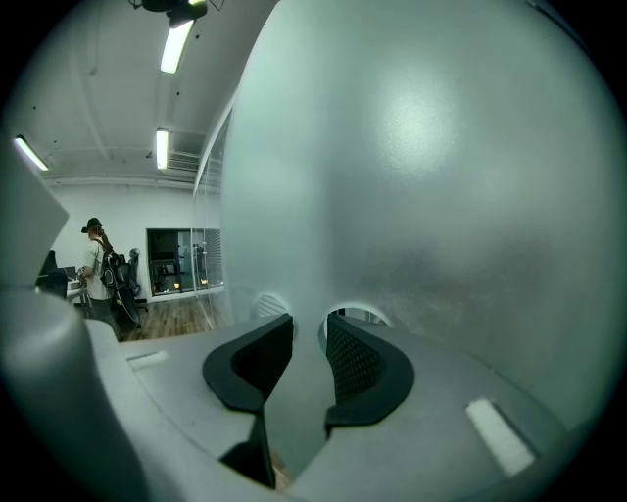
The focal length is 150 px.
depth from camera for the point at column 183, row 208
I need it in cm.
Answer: About 282.7 centimeters.
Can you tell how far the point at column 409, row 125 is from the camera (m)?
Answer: About 0.164 meters.
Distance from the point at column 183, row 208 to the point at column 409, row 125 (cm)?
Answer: About 427.6 centimeters.
